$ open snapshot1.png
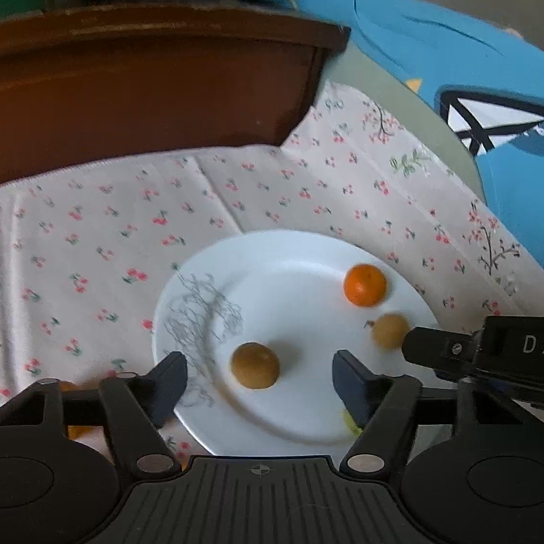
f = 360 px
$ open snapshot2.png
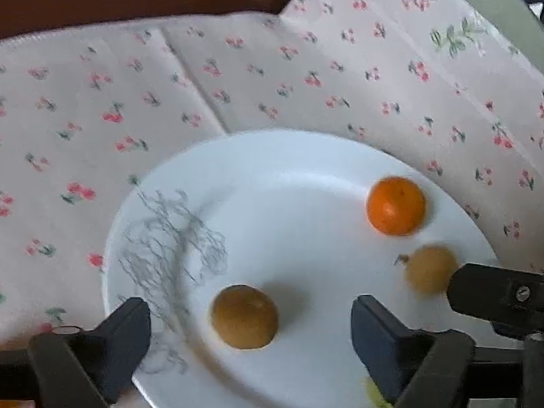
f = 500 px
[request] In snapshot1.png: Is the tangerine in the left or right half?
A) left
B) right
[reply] B)
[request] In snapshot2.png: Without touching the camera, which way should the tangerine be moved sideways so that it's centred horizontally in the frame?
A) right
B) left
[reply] B)
